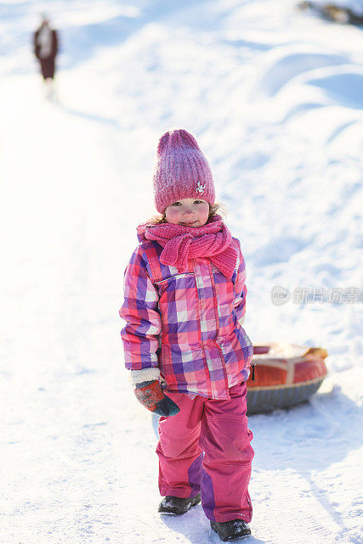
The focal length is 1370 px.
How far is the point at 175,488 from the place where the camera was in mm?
6016

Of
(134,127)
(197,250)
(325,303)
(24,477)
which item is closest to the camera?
(197,250)

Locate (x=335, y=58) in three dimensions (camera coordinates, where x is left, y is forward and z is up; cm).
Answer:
(-267, 2380, 370)

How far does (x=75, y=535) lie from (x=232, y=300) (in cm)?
116

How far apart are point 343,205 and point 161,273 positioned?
7.77 metres

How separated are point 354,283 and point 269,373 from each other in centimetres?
284

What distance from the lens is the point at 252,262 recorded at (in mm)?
12496

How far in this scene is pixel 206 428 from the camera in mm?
5740

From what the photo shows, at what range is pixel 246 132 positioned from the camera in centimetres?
1888

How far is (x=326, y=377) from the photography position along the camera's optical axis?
8522mm

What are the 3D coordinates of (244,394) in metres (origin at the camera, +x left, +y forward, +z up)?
(-0.27, 5.79, -0.52)

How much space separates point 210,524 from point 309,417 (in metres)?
2.22

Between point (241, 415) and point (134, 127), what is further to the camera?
point (134, 127)

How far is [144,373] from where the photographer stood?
17.5 ft

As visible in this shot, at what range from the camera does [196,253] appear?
5319 mm

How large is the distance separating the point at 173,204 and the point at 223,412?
0.88 metres

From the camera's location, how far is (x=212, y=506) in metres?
5.65

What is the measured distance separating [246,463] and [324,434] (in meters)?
1.93

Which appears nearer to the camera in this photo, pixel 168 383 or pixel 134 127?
pixel 168 383

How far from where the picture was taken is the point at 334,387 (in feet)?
27.4

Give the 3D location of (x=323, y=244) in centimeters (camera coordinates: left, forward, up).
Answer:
(-126, 1211, 24)

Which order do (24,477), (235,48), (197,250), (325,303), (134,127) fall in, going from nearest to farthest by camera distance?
(197,250), (24,477), (325,303), (134,127), (235,48)

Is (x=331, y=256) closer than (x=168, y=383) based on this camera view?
No
